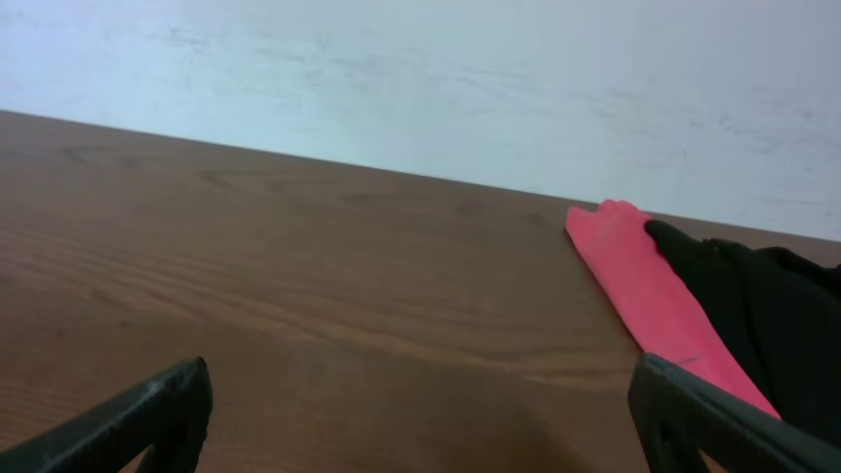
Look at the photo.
tool tip to the dark fabric at pixel 769,301:
0.428 m.
